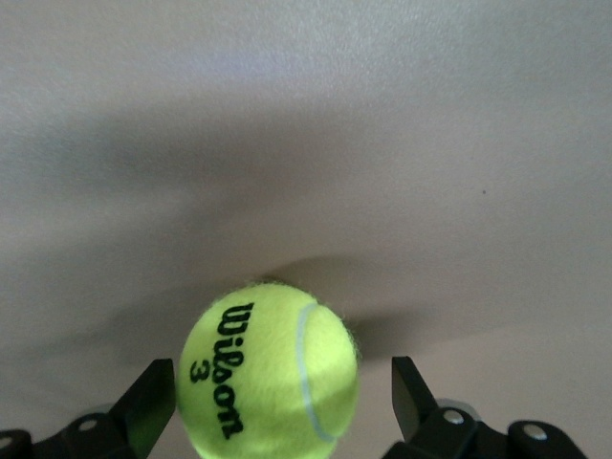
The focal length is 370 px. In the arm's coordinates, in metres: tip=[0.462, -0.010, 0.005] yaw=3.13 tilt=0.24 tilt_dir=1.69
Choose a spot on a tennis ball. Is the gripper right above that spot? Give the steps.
Tennis ball: at (266, 378)
Spot straight below the gripper: (284, 347)
Gap right in the image ≈ -0.003 m
Gap up in the image ≈ 0.029 m, ignoring height (the point only appears below the landing spot because of the viewpoint)
Image right, in the arm's axes = (cos(yaw), sin(yaw)) = (cos(3.13), sin(3.13)) = (-1.000, 0.012)
Image up, in the arm's axes = (-sin(yaw), cos(yaw)) = (-0.012, -1.000)
Move = gap right * image right + gap up * image up = -0.003 * (-1.000, 0.012) + 0.029 * (-0.012, -1.000) = (0.003, -0.029) m
New position = tip + move = (0.462, -0.010) + (0.003, -0.029) = (0.465, -0.039) m
Distance to move = sqrt(0.003^2 + (-0.029)^2) = 0.029 m
Lined up (within 0.02 m)? 0.029 >= 0.02, so no
